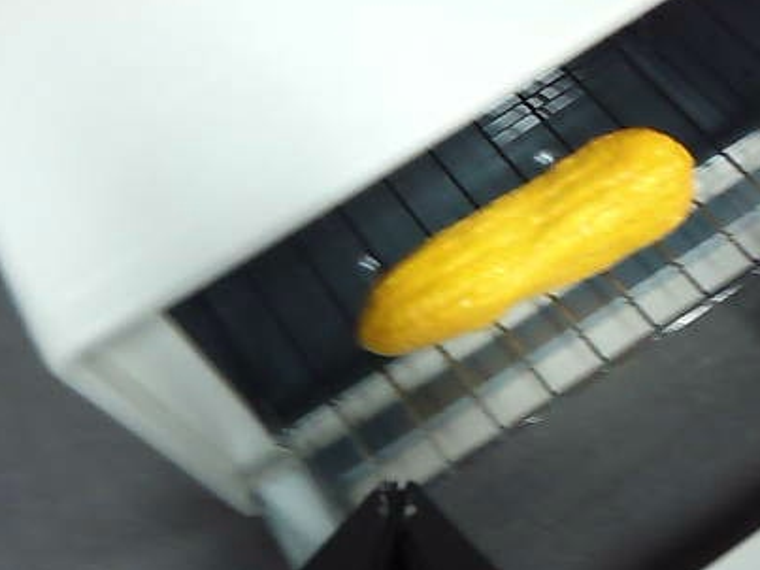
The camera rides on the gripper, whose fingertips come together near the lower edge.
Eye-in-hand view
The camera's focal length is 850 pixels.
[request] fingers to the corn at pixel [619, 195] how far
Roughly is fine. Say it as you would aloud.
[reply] twenty centimetres
